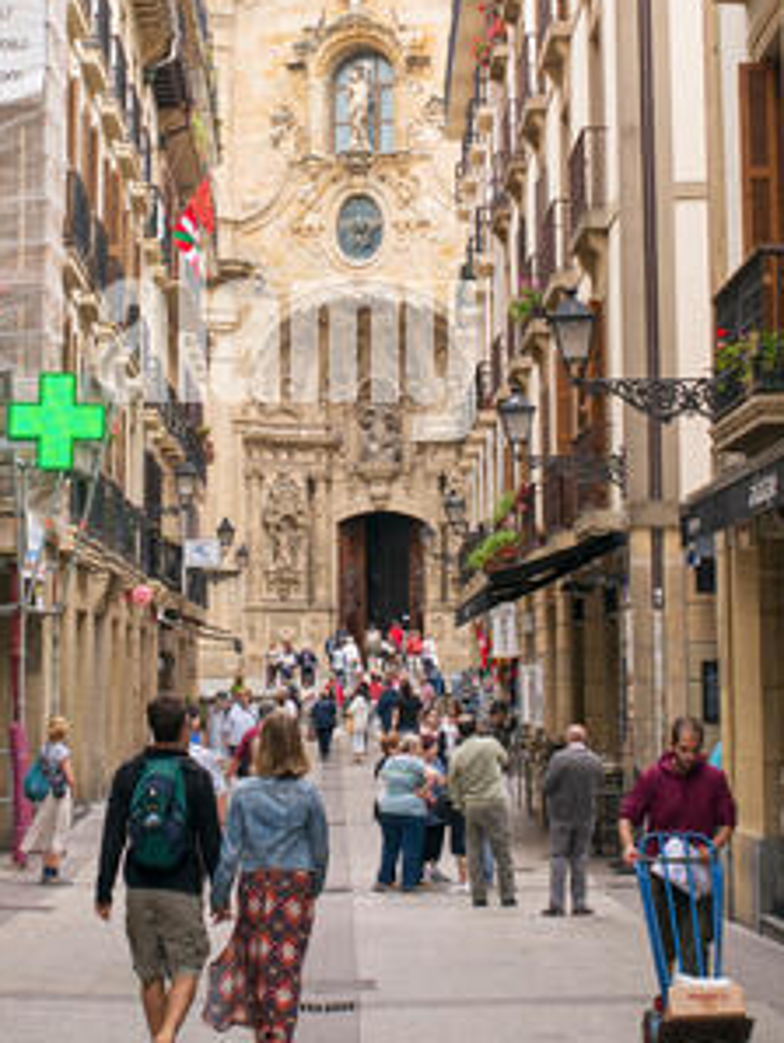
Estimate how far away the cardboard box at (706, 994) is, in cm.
954.7
